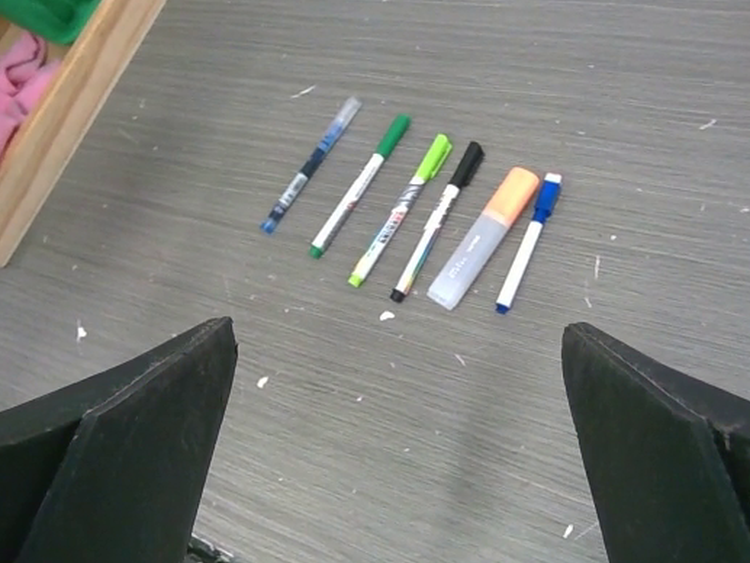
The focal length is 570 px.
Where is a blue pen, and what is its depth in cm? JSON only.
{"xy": [351, 105], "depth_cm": 50.4}
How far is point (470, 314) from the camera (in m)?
0.404
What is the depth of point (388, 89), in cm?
50.4
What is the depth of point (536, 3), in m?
0.496
